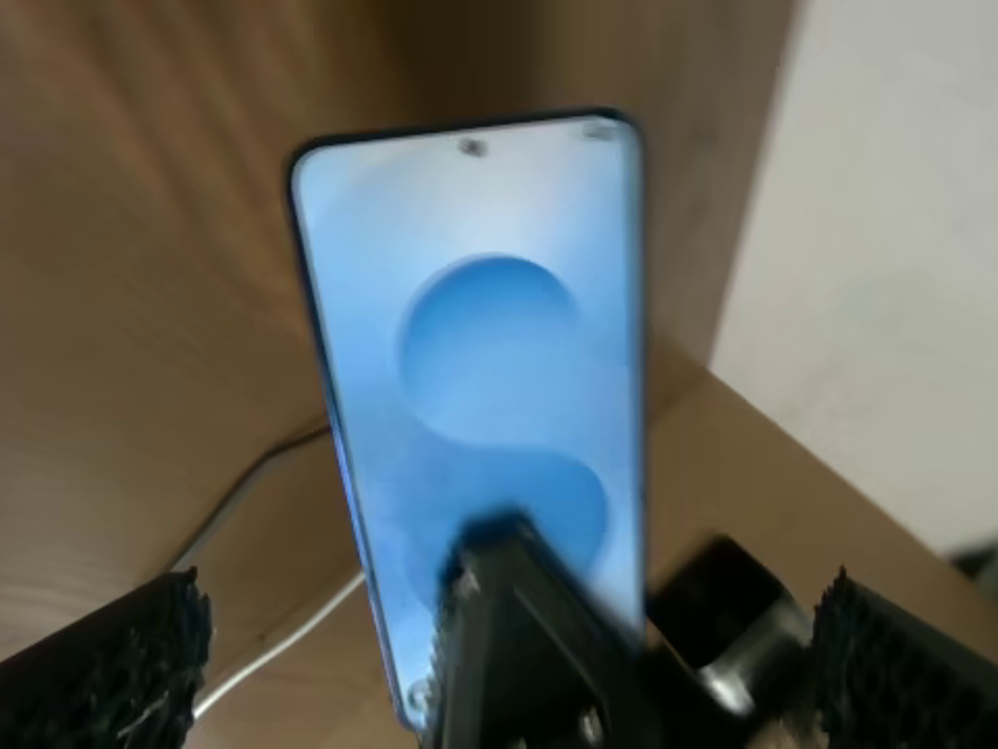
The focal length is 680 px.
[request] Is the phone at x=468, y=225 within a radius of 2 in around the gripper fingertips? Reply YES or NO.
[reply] NO
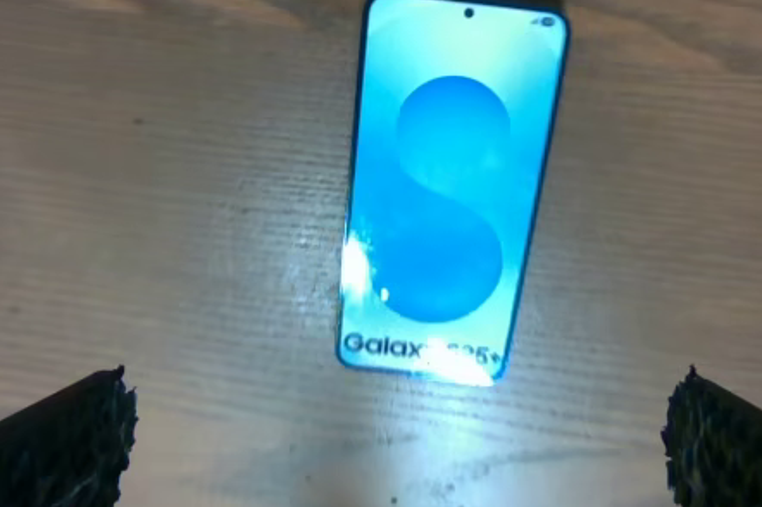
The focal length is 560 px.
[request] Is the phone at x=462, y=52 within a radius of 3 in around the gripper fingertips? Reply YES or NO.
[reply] NO
